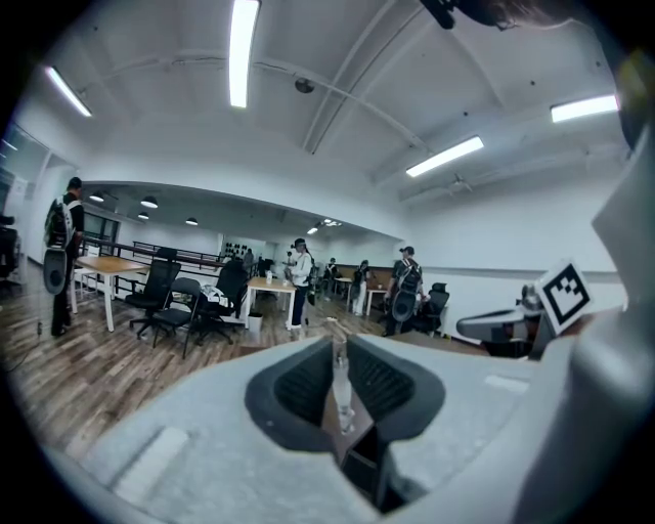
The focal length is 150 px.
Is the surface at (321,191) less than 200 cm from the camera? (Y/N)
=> N.
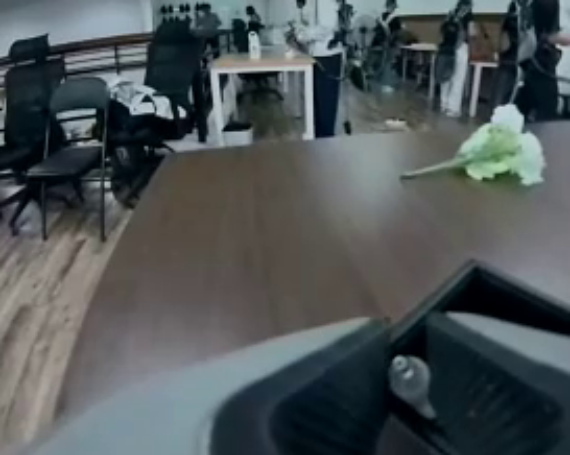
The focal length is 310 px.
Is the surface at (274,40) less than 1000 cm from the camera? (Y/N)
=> Y.
